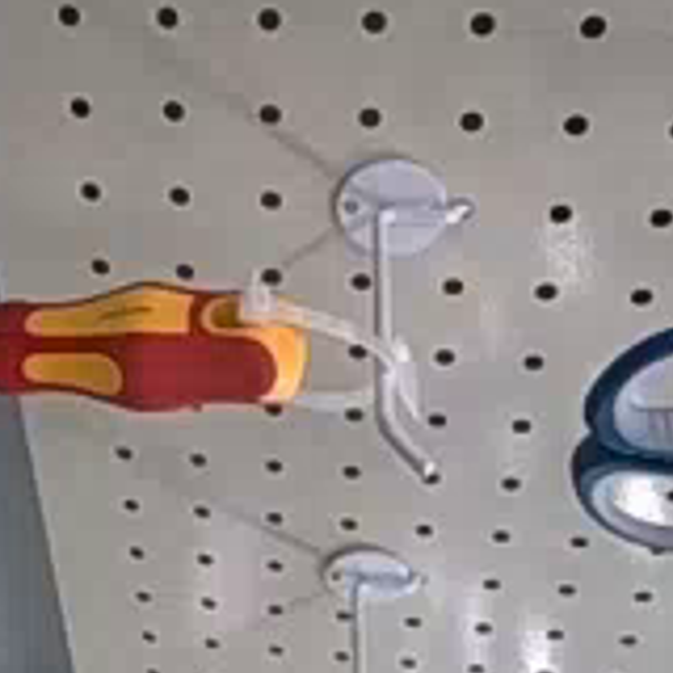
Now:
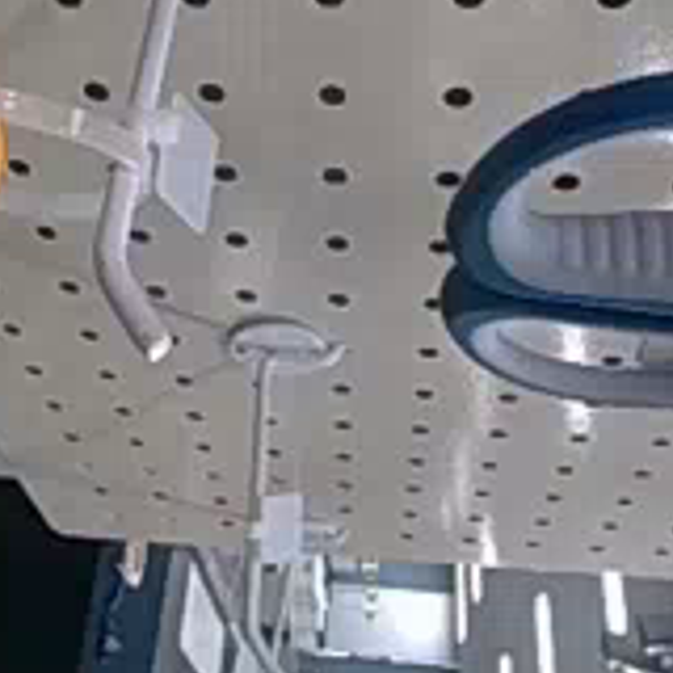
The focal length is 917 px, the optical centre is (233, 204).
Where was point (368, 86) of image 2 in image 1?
[471, 352]
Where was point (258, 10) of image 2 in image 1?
[403, 294]
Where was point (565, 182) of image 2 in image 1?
hidden
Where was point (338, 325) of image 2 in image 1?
[420, 555]
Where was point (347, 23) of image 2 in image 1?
[463, 306]
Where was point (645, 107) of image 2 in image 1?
out of view
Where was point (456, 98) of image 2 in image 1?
[532, 363]
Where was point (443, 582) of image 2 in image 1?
out of view
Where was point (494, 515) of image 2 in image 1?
out of view
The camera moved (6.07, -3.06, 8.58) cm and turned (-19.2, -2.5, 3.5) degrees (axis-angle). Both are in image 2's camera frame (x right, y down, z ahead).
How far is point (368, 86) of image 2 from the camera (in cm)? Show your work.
Match in image 1: (471, 352)
Lens distortion: small
Corrected for the turn = (471, 352) rotated by (19.2, 2.5, -3.5) degrees = (515, 25)
Parallax in x = 515 - 368 = 147 px
Pixels from centre = 515 - 233 = 282 px
Depth = (focal length × move right - pixels from centre × move ahead) / parallax = (917 × 6.07 - 282 × 8.58) / 147 = (5566.19 - 2419.56) / 147 = 3146.63 / 147 = 21.4 cm
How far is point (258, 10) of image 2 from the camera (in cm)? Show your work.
Match in image 1: (403, 294)
Lens distortion: small
Corrected for the turn = (403, 294) rotated by (19.2, 2.5, -3.5) degrees = (446, -31)
Parallax in x = 446 - 258 = 188 px
Pixels from centre = 446 - 233 = 213 px
Depth = (focal length × move right - pixels from centre × move ahead) / parallax = (917 × 6.07 - 213 × 8.58) / 188 = (5566.19 - 1827.54) / 188 = 3738.65 / 188 = 19.9 cm
